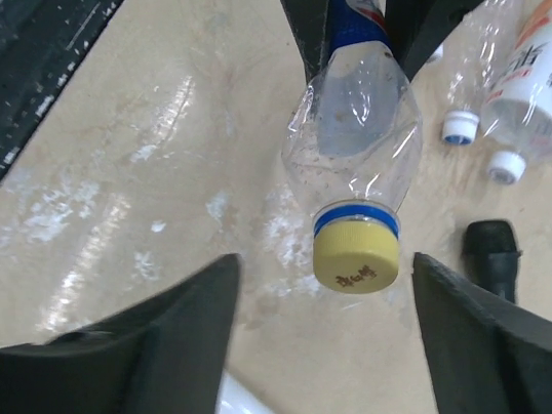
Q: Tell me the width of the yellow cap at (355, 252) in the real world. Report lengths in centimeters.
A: 2.7 centimeters
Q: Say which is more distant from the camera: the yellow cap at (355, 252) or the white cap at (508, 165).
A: the white cap
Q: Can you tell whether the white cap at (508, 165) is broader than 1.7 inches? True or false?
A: false
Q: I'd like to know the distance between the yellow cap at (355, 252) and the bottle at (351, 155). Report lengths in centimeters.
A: 3.9 centimeters
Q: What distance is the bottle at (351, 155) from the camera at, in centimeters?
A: 14.6 centimeters
